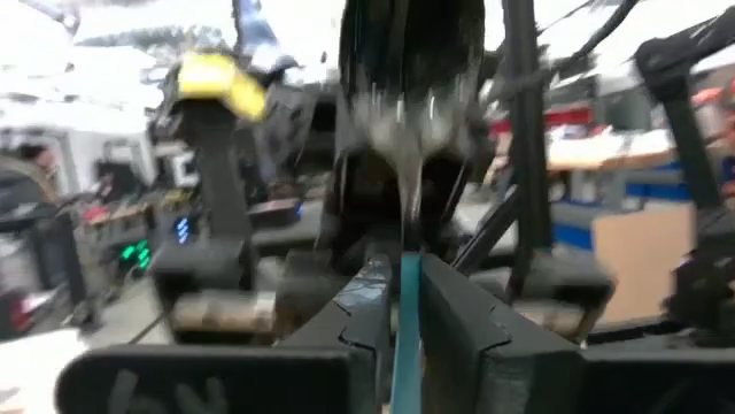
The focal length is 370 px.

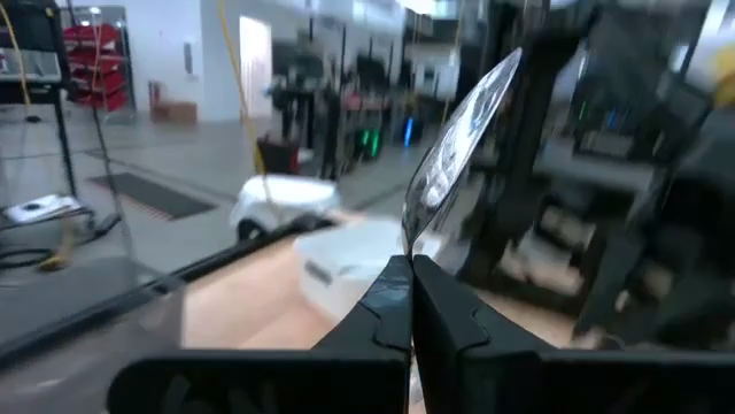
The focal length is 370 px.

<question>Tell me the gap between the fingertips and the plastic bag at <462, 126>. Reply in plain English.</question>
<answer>Distance from the claw tips to the plastic bag at <462, 126> is estimated at 4.5 cm.</answer>
